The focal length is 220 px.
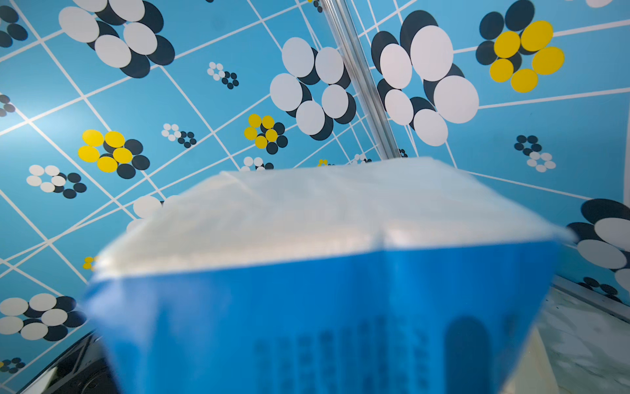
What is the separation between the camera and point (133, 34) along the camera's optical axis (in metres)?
0.376

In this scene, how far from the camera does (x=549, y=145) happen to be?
34.0 cm

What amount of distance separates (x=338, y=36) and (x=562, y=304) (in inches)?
27.05

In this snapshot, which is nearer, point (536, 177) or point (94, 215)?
point (536, 177)

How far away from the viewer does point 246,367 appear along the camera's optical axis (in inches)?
1.63

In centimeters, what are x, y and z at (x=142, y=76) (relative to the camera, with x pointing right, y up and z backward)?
(-33.3, 19.5, -39.5)

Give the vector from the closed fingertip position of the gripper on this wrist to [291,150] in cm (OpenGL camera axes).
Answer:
(-9.1, 15.2, -46.9)

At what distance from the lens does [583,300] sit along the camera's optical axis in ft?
1.285

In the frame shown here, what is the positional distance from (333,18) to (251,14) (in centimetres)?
18.4

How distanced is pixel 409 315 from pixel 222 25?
558mm

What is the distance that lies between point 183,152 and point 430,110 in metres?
0.530

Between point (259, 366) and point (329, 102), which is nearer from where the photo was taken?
point (259, 366)

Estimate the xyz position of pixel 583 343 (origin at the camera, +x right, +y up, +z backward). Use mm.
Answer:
(416, -229, -355)

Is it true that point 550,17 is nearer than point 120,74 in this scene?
Yes

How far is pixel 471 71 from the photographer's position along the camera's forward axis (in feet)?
1.215

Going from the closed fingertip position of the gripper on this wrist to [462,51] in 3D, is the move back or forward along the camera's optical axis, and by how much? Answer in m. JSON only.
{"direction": "forward", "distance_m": 0.268}

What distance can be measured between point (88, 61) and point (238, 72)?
0.769 ft

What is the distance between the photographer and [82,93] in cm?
36.6

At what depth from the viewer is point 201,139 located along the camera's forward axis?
46.4cm

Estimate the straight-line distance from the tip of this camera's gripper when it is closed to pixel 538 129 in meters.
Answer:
0.431

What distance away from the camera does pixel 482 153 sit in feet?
1.429

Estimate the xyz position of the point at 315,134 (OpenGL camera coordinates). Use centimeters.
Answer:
(-2.9, 14.5, -58.1)

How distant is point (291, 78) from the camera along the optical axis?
0.521 metres

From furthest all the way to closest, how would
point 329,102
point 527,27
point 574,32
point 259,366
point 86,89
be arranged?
point 329,102, point 86,89, point 527,27, point 574,32, point 259,366

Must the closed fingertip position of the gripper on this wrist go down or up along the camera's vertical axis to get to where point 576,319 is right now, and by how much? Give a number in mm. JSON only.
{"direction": "down", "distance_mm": 155}

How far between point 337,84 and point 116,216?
1.810ft

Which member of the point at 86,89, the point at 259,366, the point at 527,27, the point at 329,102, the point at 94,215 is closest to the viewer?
the point at 259,366
